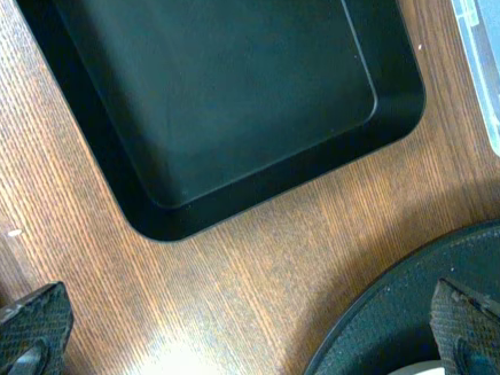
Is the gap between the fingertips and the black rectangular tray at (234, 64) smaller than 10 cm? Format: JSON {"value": false}
